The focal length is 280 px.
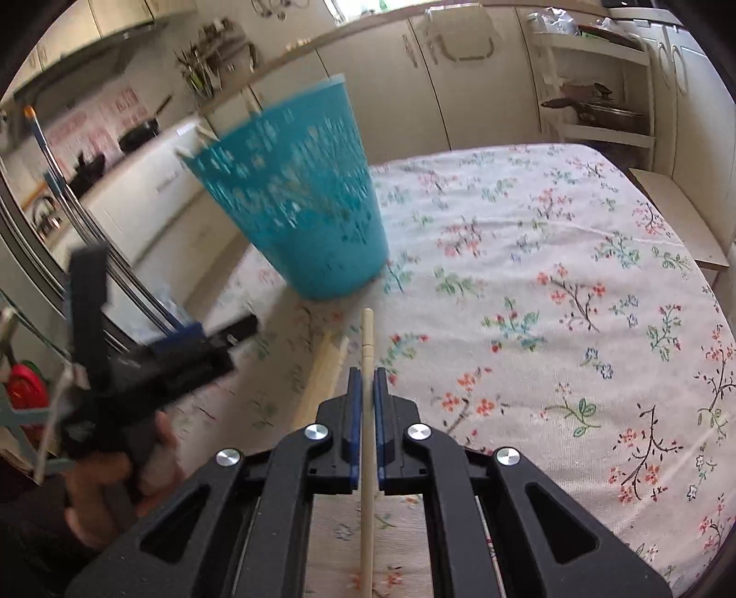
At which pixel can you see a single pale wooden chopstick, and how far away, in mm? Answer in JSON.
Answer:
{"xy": [367, 336], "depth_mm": 145}

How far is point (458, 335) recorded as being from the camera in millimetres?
174

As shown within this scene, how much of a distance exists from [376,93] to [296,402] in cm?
108.6

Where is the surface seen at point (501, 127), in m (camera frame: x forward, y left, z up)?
(0.787, -0.481, 0.654)

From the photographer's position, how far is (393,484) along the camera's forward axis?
65 millimetres

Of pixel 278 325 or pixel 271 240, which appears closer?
pixel 271 240

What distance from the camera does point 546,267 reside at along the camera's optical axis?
179 millimetres

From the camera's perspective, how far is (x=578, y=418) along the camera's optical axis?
0.110 meters

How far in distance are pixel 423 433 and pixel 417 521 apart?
0.075 meters

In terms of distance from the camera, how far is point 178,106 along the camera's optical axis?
1235mm

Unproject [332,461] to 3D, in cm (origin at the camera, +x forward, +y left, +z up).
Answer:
(7.2, 1.0, -4.3)

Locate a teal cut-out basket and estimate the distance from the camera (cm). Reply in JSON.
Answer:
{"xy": [295, 203], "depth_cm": 16.4}

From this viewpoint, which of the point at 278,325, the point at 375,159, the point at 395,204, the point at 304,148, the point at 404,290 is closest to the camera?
the point at 304,148

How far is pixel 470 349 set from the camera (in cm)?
16.4

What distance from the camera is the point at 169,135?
866 millimetres

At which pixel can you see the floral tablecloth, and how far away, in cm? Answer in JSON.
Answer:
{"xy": [575, 221], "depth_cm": 19.4}

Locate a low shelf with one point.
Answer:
(594, 83)

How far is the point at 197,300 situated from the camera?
1184 mm

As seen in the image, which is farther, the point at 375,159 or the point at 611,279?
the point at 375,159

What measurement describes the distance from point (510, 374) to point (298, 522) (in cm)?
13.6
